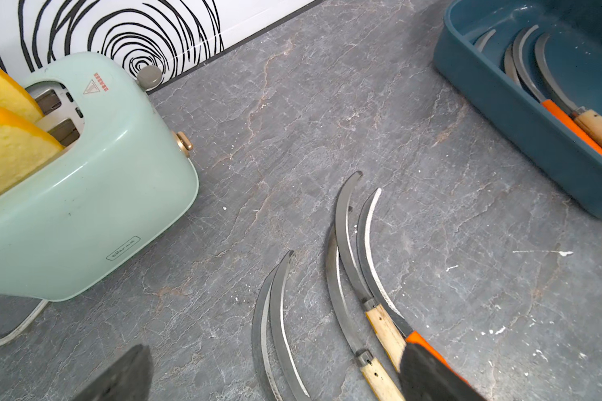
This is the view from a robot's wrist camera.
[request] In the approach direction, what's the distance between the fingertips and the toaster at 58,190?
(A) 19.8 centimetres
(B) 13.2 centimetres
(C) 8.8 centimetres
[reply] (B)
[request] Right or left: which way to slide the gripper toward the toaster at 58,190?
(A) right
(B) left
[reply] (B)
